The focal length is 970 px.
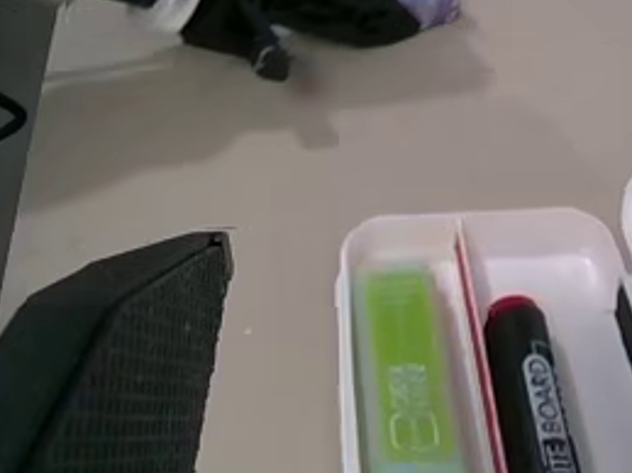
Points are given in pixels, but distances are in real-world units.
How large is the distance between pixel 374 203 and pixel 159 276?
25.9 cm

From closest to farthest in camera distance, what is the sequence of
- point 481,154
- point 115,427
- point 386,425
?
point 115,427, point 386,425, point 481,154

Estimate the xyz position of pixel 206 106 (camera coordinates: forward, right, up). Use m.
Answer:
(0.392, -0.042, 0.052)

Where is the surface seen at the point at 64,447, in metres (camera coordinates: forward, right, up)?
(0.068, -0.016, -0.014)

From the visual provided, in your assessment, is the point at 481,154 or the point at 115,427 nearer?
the point at 115,427

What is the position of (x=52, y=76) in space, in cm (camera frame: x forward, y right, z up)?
(41.7, -10.7, 6.6)

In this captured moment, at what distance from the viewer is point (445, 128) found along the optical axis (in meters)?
0.371

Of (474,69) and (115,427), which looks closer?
(115,427)

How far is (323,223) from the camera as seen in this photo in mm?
340

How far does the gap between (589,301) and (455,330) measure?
0.152 feet

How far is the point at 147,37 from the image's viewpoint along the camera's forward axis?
0.429 m

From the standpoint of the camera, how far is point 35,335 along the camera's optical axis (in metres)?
0.075

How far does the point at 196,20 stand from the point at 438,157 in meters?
0.107

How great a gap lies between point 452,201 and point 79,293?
269 millimetres

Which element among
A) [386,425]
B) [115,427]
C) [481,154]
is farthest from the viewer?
[481,154]

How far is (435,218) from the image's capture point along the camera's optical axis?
311mm

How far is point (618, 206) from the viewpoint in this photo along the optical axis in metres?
0.330

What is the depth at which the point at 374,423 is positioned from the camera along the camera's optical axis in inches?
10.37

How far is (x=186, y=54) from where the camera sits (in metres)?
0.418

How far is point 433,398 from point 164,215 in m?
0.129

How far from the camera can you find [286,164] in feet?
1.193

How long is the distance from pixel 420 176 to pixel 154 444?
10.88 inches
